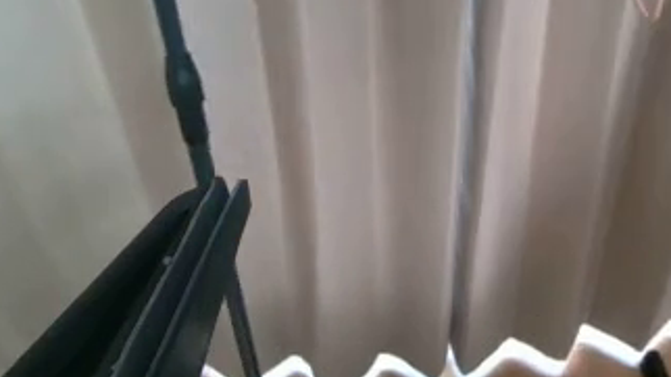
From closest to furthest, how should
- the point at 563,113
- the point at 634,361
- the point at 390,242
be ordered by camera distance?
the point at 563,113 < the point at 390,242 < the point at 634,361

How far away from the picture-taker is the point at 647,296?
1238 millimetres

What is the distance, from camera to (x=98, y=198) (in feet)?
3.502

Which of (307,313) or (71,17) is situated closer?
(71,17)

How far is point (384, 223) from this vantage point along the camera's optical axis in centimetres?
113.8

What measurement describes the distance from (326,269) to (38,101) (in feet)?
1.526

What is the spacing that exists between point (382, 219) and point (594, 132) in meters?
0.370

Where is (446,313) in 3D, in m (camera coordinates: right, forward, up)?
(0.199, 1.198, -0.223)

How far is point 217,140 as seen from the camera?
3.257 ft

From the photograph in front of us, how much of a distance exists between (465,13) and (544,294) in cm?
61.0

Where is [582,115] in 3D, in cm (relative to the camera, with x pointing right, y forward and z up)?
(35.8, 95.9, 10.7)

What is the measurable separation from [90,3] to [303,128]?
289mm

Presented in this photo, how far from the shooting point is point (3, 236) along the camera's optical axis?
1130 millimetres

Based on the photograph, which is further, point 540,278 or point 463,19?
point 540,278

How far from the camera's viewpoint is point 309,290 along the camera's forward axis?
3.779 ft

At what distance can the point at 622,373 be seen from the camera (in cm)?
133.0

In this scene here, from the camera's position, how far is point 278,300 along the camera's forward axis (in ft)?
4.044

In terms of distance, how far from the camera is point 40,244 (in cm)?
113.3

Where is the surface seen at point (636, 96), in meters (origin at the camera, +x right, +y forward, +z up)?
(0.457, 0.993, 0.142)

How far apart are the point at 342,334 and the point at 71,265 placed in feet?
1.501

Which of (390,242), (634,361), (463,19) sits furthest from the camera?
(634,361)

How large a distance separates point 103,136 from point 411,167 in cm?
43.1

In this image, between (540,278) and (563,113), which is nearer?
(563,113)
